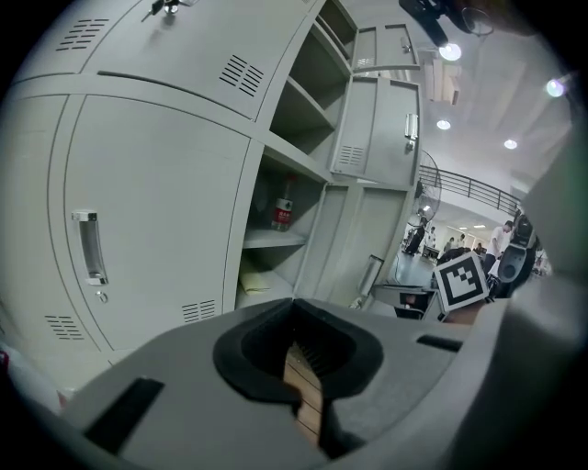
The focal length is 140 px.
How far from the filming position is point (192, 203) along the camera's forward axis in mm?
176

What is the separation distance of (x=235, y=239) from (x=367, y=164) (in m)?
0.409

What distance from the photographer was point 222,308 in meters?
0.273

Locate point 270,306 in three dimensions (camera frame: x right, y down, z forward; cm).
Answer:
(-1.5, 5.3, 9.1)

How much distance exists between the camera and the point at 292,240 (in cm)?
46.4

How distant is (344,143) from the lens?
0.388 meters

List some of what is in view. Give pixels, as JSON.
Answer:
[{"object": "closed door", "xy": [152, 221]}, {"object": "vertical recessed handle", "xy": [88, 249]}]

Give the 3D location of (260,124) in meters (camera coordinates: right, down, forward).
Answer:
(-0.055, -0.188, 0.203)

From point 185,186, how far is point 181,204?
2.5 centimetres

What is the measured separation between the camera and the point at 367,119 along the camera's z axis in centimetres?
34.5

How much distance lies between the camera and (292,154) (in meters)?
0.276

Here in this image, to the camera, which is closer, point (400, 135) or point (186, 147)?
point (186, 147)

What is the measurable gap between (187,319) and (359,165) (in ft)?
1.927

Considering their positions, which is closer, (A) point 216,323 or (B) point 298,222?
(A) point 216,323

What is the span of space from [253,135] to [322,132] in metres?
0.393

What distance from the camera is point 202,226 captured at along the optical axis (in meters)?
0.198

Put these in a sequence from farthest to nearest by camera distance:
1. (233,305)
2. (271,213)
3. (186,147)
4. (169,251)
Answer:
(271,213), (233,305), (169,251), (186,147)

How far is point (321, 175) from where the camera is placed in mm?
368
